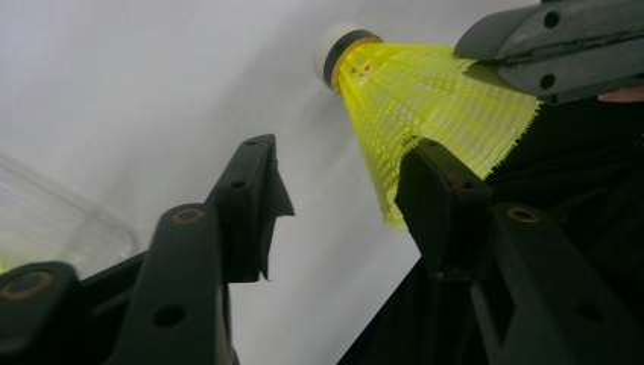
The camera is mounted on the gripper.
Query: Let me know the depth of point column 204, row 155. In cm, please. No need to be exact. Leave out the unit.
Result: 17
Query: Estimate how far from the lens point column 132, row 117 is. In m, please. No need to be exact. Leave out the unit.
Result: 0.16
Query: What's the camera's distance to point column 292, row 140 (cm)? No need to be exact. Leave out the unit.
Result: 18
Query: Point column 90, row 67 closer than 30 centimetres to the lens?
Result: Yep
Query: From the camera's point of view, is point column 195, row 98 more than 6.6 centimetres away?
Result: Yep
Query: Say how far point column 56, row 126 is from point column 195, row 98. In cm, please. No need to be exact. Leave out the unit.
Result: 6
